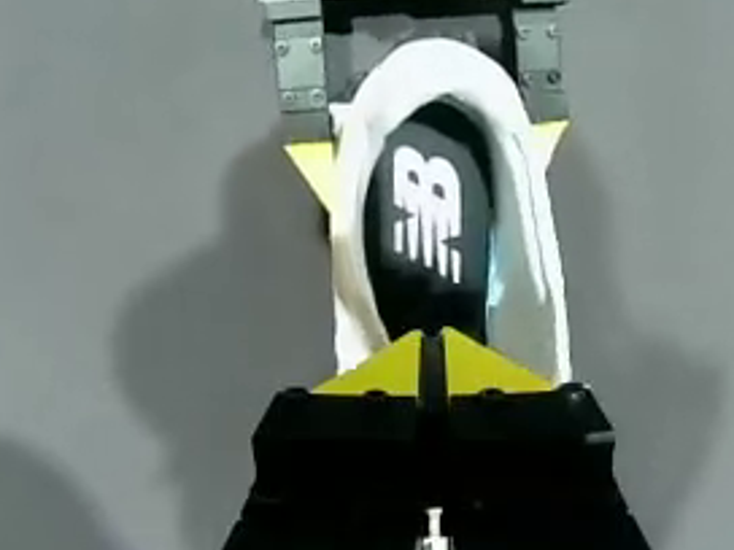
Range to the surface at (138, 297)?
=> approximately 0.295 metres
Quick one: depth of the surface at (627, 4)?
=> approximately 0.266 metres
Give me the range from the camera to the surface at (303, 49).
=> approximately 0.219 metres
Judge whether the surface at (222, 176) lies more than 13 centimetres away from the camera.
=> yes
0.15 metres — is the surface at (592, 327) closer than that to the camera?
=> no
